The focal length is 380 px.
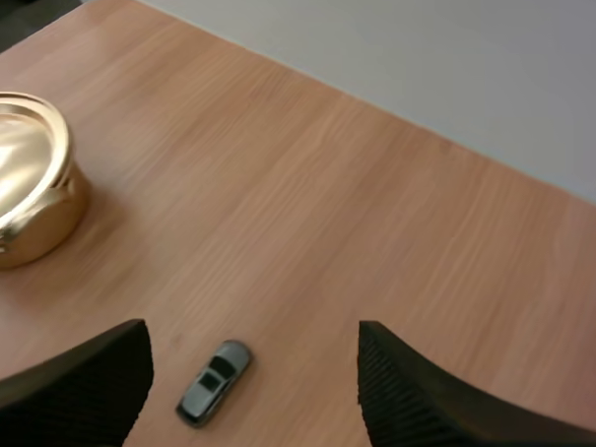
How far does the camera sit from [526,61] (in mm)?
313

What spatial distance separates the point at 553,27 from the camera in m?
0.284

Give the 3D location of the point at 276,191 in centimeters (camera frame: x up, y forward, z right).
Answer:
(3.2, 38.8, -2.2)

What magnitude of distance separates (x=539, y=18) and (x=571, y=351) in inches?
10.28

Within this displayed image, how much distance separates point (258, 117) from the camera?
0.441m

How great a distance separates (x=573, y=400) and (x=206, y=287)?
1.001 feet

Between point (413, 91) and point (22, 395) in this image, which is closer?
point (22, 395)

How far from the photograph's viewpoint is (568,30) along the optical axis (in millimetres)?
280

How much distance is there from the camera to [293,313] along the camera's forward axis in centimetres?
32.3

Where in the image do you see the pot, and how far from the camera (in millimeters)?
[31, 217], 294 millimeters

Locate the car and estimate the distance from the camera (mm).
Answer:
(214, 381), 278 mm

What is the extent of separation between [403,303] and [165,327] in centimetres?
20.2

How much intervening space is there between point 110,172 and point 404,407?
0.403 metres

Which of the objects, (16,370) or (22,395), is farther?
(16,370)

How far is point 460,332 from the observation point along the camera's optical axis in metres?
0.312

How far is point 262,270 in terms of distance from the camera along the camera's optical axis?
344 millimetres

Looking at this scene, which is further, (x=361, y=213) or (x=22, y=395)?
(x=361, y=213)

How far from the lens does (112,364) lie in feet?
0.306

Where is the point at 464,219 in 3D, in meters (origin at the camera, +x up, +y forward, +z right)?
(0.004, 0.368, 0.161)
